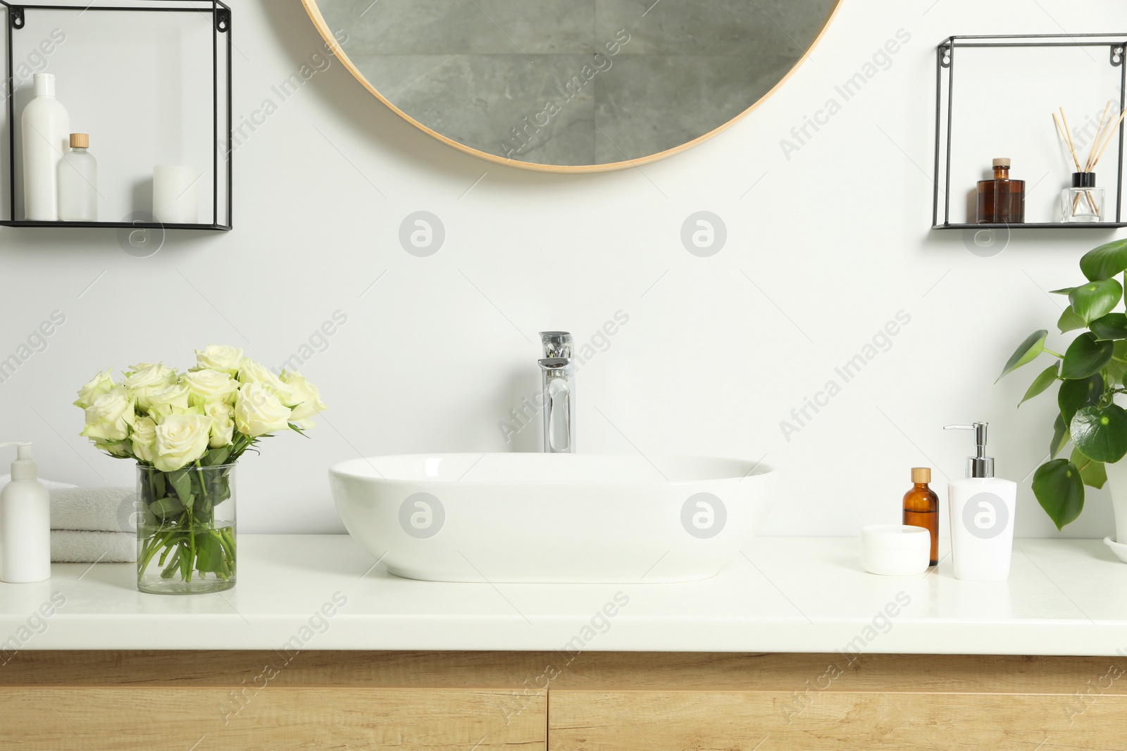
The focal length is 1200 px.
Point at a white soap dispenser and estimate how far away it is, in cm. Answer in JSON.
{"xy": [982, 516], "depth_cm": 140.9}
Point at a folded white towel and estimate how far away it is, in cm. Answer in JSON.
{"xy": [94, 509], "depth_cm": 147.1}
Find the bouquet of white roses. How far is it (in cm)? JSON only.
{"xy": [191, 446], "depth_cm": 130.0}
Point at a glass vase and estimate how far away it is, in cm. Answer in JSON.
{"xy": [186, 529], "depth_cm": 135.5}
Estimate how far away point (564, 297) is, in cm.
169.6
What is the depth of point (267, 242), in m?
1.695
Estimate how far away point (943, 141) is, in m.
1.676
